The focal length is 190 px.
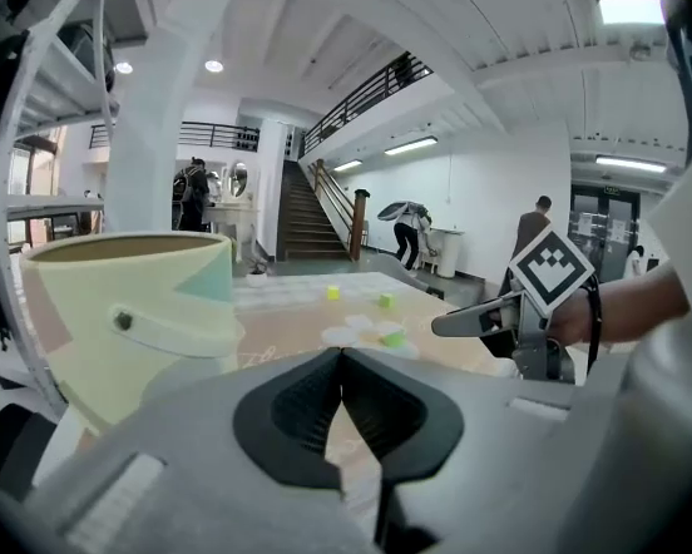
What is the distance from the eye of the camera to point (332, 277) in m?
0.699

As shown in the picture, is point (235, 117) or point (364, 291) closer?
point (364, 291)

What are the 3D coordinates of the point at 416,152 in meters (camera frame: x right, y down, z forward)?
(1.474, -2.507, 3.238)

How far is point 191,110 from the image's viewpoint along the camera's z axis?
3140mm

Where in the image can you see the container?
[127,315]

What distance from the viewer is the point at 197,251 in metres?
0.095

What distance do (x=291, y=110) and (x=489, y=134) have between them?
5.349m

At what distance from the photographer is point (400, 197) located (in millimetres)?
3722

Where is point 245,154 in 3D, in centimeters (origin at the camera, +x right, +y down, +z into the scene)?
(-297.3, -355.3, 444.2)

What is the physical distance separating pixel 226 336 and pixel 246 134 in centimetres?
671.1

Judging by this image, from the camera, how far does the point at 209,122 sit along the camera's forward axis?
11.805ft

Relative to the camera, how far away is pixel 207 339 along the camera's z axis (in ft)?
0.348

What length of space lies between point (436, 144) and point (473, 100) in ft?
4.941

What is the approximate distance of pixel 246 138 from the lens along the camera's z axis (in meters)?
4.398

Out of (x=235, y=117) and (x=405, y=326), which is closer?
(x=405, y=326)

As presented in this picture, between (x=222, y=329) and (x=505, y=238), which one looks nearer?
(x=222, y=329)

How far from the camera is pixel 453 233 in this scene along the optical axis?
9.027ft

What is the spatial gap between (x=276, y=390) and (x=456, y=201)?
11.885 ft
